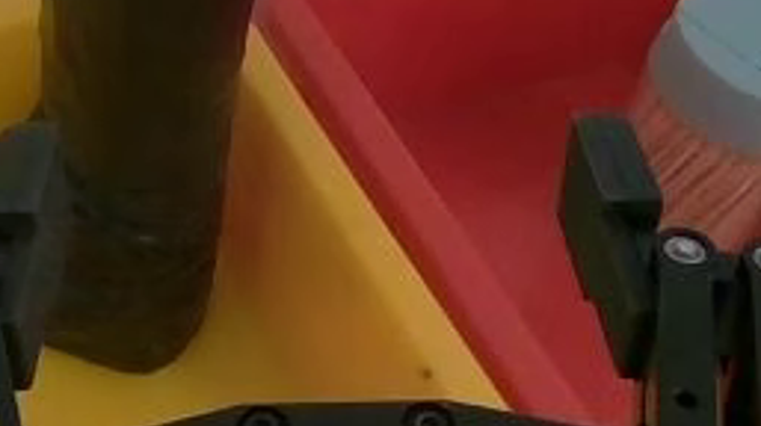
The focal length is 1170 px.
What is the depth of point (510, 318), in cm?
25.5
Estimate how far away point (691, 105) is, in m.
0.310
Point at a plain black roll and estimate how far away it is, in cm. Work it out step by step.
Location: (149, 81)
Edge pixels: (44, 40), (240, 67)
Size in pixels = sqrt((240 - 44)^2 + (67 - 40)^2) = 198 px
Real size ≈ 4.0 cm
Depth = focal length * real size / size in pixels = 1170 * 4.0 / 198 = 23.6 cm
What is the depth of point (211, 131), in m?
0.250
